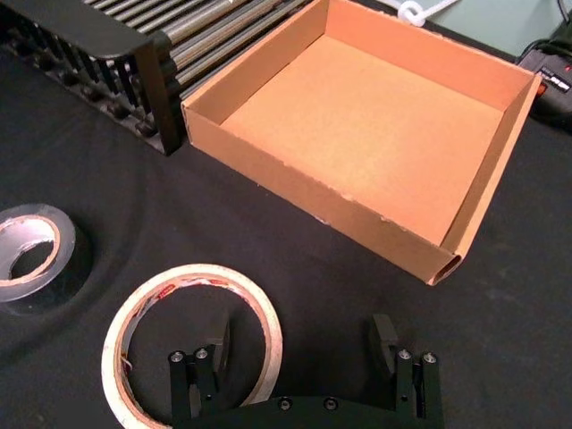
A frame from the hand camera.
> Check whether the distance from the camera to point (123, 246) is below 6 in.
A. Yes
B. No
B. No
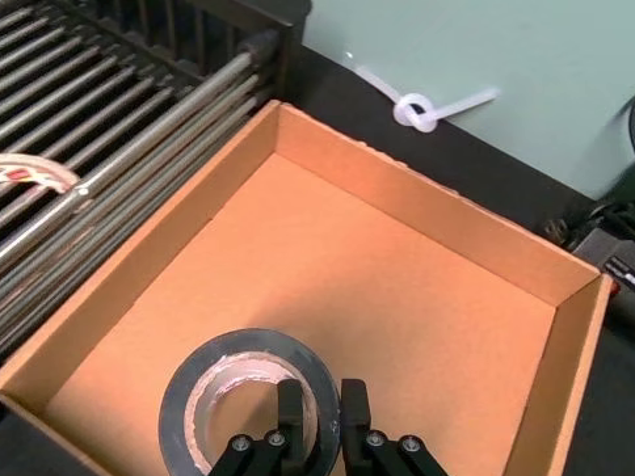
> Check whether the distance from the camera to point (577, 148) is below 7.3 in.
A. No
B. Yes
A. No
